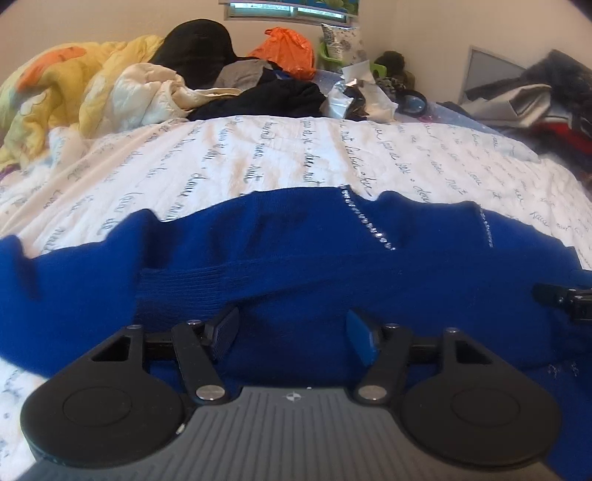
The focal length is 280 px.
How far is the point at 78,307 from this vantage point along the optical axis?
130 mm

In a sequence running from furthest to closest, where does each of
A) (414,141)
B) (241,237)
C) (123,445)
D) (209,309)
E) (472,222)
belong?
1. (414,141)
2. (472,222)
3. (241,237)
4. (209,309)
5. (123,445)

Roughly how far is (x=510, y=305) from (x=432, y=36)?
8.650ft

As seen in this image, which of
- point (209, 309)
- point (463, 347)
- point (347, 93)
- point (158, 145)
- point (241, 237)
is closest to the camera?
point (463, 347)

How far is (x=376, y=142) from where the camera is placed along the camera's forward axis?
0.362 metres

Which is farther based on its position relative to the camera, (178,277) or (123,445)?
(178,277)

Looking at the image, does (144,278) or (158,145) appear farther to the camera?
(158,145)

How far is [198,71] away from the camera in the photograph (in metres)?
0.590

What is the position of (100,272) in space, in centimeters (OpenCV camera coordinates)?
(-12.4, 1.6, 14.9)

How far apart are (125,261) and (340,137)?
1.051 feet

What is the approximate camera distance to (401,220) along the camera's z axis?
0.210 meters

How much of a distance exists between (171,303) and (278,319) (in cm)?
5.8

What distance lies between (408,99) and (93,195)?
0.870 metres

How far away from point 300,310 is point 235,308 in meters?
0.035

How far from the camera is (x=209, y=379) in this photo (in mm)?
64

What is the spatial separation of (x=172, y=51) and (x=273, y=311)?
722 millimetres

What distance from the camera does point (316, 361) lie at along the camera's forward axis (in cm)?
12.1

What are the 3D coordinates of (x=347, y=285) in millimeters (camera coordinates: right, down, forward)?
(32, 21, 154)

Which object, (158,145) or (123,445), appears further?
(158,145)

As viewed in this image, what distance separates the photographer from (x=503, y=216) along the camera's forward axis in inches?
9.08

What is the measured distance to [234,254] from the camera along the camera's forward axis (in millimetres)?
172

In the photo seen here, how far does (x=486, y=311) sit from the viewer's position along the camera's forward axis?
143 mm

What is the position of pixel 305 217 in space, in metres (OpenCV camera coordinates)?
(0.011, -0.023, 0.204)
